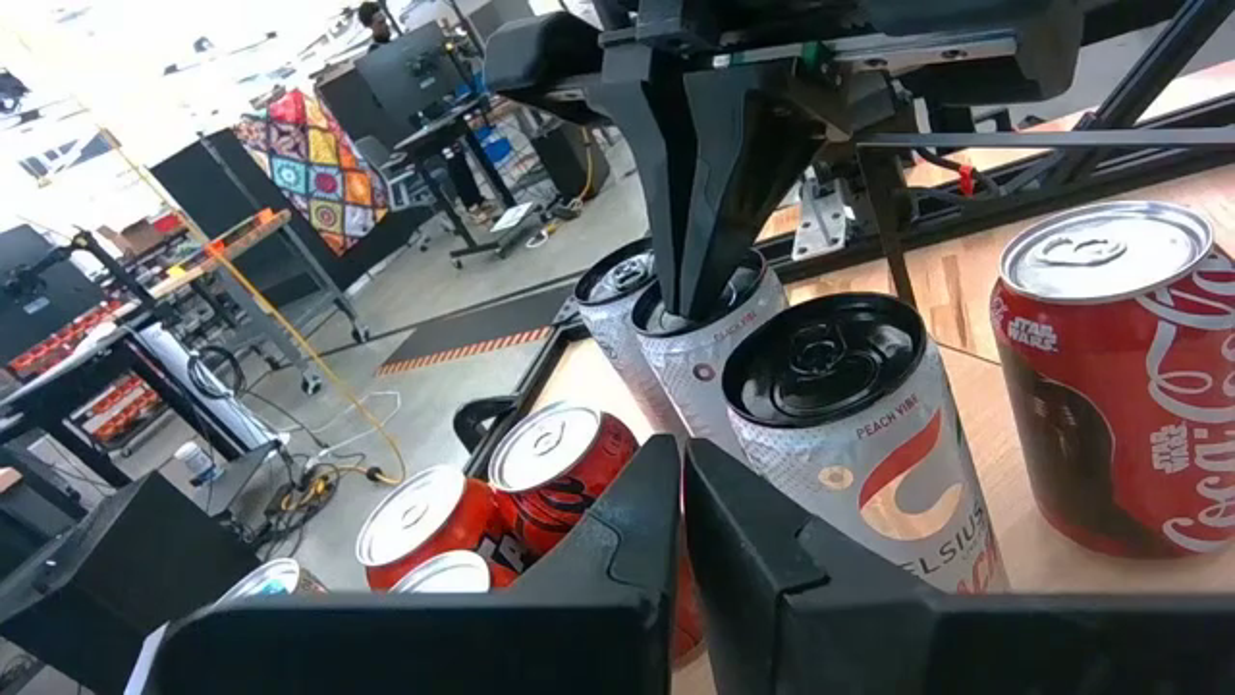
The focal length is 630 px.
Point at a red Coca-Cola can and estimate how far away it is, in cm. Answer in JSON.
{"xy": [1118, 367], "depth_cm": 18.5}
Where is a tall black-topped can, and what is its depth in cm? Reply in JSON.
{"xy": [848, 417], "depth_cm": 14.6}
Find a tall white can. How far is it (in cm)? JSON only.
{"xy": [641, 333], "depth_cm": 22.4}
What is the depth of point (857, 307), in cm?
17.5
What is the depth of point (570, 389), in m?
0.65
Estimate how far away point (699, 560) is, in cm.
8.8
